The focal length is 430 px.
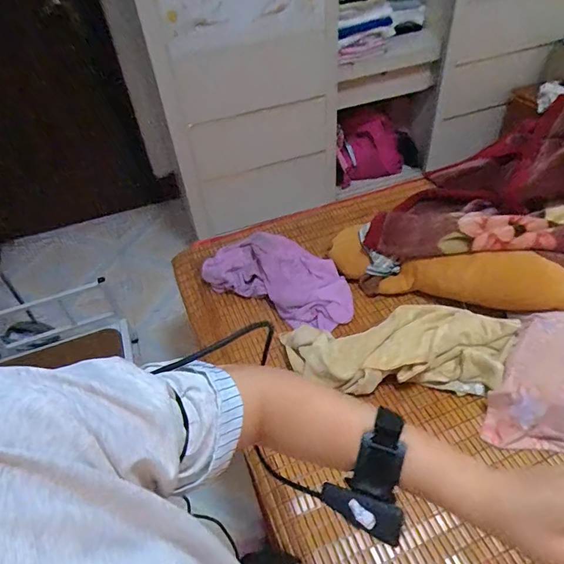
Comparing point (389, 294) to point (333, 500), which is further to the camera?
point (389, 294)

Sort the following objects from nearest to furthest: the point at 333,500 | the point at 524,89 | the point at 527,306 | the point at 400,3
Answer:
the point at 333,500, the point at 527,306, the point at 400,3, the point at 524,89

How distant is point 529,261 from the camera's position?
1.059m

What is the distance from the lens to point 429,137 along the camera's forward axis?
95.66 inches

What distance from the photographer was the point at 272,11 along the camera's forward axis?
166.5 cm

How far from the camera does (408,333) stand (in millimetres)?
1041

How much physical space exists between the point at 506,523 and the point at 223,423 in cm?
21.8

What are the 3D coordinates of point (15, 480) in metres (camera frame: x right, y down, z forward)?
(-0.114, 0.085, 0.184)

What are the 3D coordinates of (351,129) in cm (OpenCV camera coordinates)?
(36.4, -80.5, 228.0)

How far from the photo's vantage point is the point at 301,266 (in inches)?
48.01

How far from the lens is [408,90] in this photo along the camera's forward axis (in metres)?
2.289

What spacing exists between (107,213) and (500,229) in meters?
2.010

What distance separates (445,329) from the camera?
1024 mm

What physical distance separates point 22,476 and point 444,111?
256.6 cm

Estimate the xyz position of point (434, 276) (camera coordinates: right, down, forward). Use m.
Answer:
(0.404, -0.015, 1.146)

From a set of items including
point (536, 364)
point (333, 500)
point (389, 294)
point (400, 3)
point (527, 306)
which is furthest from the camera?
point (400, 3)

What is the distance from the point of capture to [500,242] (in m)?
1.085

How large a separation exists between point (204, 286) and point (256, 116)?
0.954 metres

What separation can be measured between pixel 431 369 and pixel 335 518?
397mm

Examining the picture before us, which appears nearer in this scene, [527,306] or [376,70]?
[527,306]

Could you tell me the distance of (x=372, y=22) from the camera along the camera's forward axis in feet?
6.222

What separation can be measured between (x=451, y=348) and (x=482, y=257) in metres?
0.250

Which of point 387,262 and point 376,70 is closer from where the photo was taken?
point 387,262
